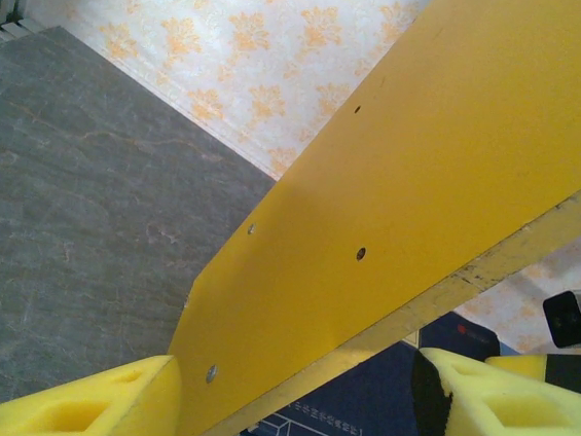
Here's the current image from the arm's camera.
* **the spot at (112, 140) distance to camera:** 49.3 centimeters.
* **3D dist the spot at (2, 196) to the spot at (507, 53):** 41.3 centimeters.
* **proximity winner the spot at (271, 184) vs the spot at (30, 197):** The spot at (30, 197).
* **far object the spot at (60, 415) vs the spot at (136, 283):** The spot at (136, 283).
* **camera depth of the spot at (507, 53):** 14.0 centimeters.
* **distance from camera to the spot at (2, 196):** 37.2 centimeters.
